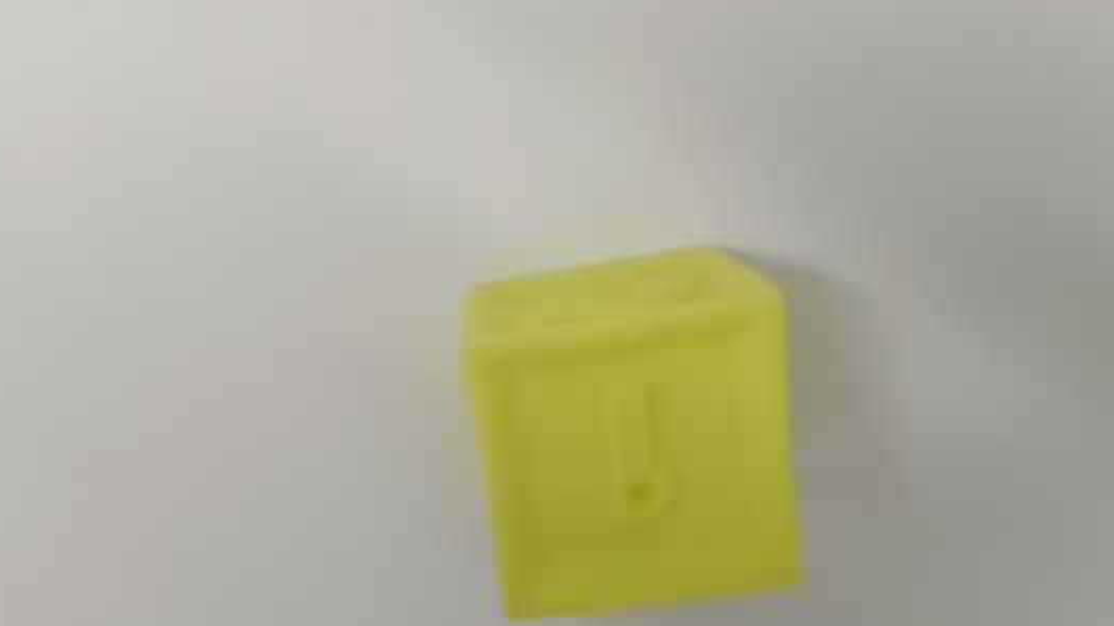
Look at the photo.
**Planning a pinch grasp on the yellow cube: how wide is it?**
To grasp the yellow cube, the gripper must open about 5.5 cm.

